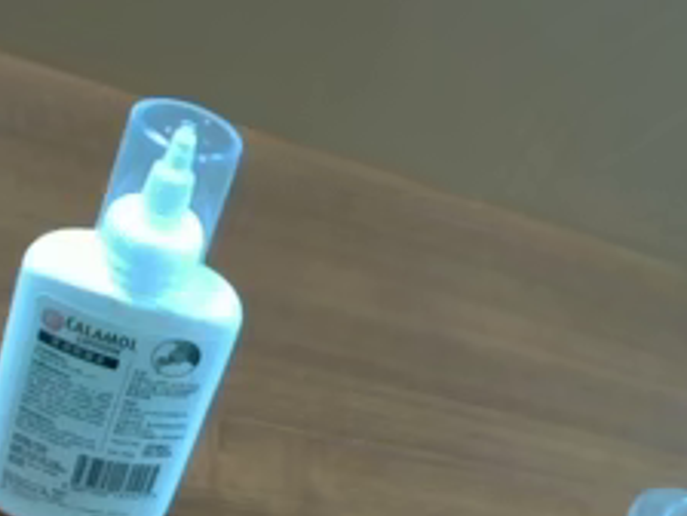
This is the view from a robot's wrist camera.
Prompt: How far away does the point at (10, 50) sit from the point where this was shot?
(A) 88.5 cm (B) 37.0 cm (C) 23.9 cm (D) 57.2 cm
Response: (D)

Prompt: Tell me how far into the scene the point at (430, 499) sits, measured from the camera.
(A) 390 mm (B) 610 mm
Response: (A)

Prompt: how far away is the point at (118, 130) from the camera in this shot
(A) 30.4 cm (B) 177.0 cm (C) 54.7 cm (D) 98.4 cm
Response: (C)

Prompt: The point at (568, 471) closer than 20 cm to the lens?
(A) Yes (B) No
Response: (B)

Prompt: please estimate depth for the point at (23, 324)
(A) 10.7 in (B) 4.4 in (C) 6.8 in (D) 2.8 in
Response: (A)

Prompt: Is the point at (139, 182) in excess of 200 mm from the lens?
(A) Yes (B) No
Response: (A)

